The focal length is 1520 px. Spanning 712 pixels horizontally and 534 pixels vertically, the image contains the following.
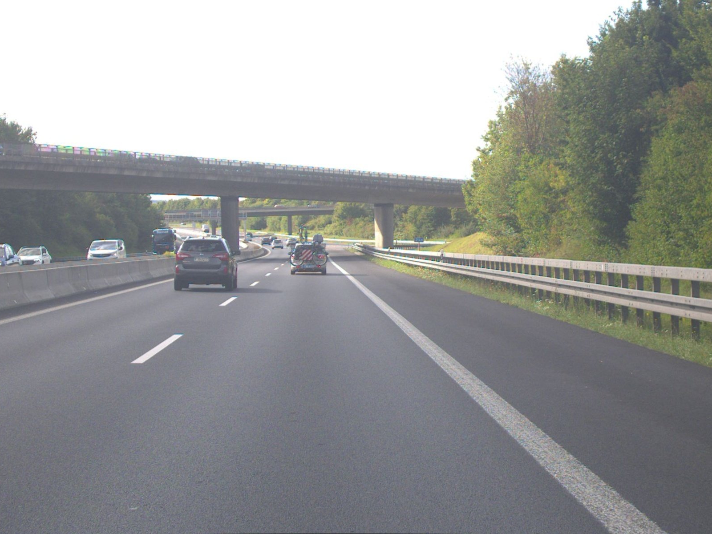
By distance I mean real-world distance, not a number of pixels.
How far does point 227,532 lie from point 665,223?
3402 cm

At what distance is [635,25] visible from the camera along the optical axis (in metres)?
53.9

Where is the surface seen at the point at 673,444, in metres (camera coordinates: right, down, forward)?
(2.46, 1.36, 11.83)

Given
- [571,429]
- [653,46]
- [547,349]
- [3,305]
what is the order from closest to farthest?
[571,429]
[547,349]
[3,305]
[653,46]

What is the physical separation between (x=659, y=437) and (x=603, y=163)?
33.5 meters

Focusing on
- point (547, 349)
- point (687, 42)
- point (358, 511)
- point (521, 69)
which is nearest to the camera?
point (358, 511)

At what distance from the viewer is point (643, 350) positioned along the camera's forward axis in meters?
22.2

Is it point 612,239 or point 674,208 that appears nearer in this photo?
point 674,208

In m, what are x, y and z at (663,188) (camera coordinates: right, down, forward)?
(8.63, -2.20, 42.93)

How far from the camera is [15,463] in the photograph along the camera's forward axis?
416 inches

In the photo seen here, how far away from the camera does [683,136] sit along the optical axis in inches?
1569

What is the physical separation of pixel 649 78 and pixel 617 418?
32.4 metres

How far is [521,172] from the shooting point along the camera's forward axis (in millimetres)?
71664

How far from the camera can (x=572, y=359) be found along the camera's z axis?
20143mm

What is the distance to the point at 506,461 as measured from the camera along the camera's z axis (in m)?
10.8

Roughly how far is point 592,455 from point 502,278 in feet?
132

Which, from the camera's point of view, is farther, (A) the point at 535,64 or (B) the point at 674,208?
(A) the point at 535,64

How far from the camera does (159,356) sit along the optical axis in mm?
20456

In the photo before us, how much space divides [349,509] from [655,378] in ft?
31.0

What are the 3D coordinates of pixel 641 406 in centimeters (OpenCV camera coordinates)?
(274, 133, 1473)

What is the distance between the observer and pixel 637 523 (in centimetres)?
852

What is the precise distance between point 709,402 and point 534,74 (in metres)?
57.9
